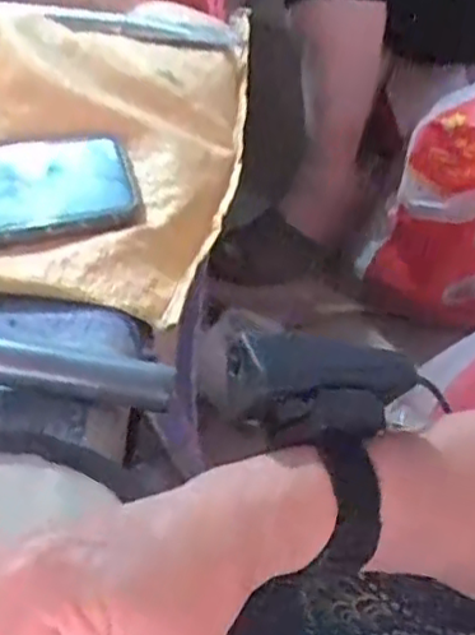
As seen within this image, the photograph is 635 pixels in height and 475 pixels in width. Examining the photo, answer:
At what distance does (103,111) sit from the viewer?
1.756 ft

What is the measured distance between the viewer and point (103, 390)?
387 millimetres

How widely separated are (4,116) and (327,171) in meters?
0.701

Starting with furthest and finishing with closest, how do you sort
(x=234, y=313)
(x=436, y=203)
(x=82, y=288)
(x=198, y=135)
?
(x=234, y=313)
(x=436, y=203)
(x=198, y=135)
(x=82, y=288)

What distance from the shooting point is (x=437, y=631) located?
0.354 m

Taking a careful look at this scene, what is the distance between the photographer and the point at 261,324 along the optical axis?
3.795 ft

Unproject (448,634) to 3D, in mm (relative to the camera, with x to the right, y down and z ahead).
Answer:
(102, 153, 352)

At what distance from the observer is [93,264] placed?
45.5 cm

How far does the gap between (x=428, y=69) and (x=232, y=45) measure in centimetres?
64.2

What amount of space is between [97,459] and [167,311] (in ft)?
0.393

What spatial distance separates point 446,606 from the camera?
35.3cm

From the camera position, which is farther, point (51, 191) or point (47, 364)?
point (51, 191)

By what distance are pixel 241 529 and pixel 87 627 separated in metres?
0.056

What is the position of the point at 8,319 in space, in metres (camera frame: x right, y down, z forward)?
(-0.125, 0.002, 0.432)

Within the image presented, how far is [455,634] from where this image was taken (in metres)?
0.351

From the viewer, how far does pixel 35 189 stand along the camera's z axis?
0.489 metres

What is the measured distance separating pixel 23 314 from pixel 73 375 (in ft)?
0.220

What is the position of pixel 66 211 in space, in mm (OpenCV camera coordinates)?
(-103, -63, 483)

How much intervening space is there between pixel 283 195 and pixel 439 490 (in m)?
0.986

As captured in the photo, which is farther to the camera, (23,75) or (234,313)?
(234,313)

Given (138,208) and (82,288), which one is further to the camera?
(138,208)

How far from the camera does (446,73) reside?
1.173m

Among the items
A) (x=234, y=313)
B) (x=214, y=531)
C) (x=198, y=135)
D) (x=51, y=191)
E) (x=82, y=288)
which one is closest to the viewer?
(x=214, y=531)
